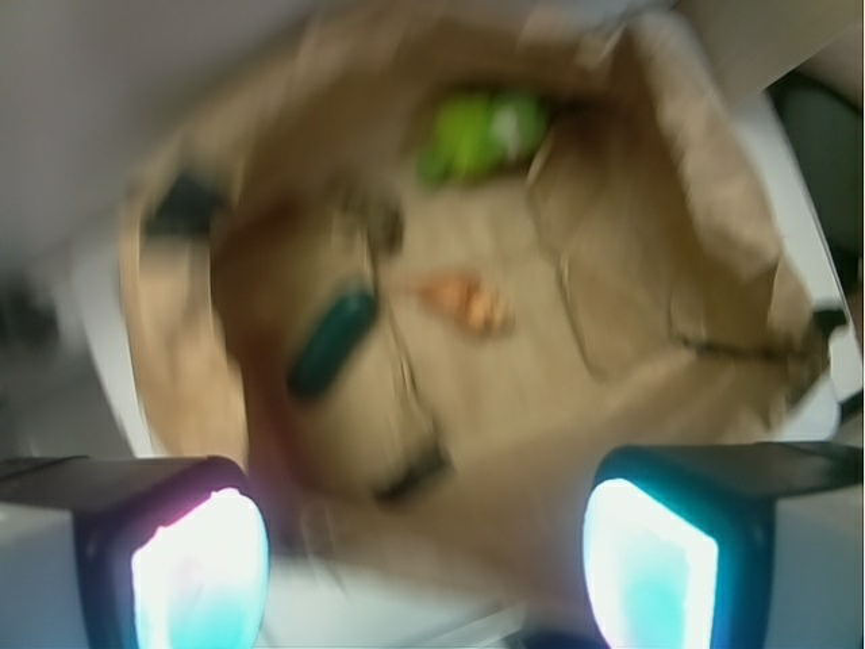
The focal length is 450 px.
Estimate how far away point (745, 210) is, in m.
0.158
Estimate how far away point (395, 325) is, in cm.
25.6
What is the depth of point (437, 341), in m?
0.257
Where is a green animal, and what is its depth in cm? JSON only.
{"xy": [475, 131], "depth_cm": 22.5}
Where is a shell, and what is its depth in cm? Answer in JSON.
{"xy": [464, 302], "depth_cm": 23.5}
